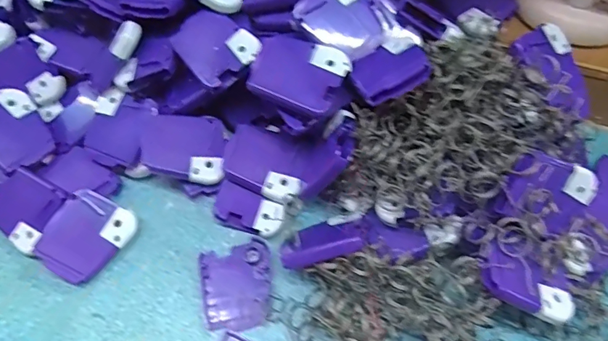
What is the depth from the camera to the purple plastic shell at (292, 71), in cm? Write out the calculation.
Edges: (251, 65), (349, 96)
Physical size parallel to the image plane ≈ 7.0 cm
Apparent size = √((349 − 251)² + (96 − 65)²) = 103 px
Focal length ≈ 450 px
Distance from the camera = focal length × physical size / apparent size = 450 × 7.0 / 103 = 30.6 cm
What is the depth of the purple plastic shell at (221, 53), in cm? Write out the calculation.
Edges: (192, 15), (239, 71)
Physical size parallel to the image plane ≈ 5.5 cm
Apparent size = √((239 − 192)² + (71 − 15)²) = 73 px
Distance from the camera = focal length × physical size / apparent size = 450 × 5.5 / 73 = 33.9 cm
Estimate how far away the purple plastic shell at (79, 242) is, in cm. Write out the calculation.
Edges: (115, 203), (54, 273)
Physical size parallel to the image plane ≈ 6.8 cm
Apparent size = √((115 − 54)² + (273 − 203)²) = 93 px
Distance from the camera = focal length × physical size / apparent size = 450 × 6.8 / 93 = 32.9 cm
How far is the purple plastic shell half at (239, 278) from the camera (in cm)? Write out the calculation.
Edges: (236, 245), (236, 331)
Physical size parallel to the image plane ≈ 6.2 cm
Apparent size = 331 − 245 = 86 px
Distance from the camera = focal length × physical size / apparent size = 450 × 6.2 / 86 = 32.4 cm
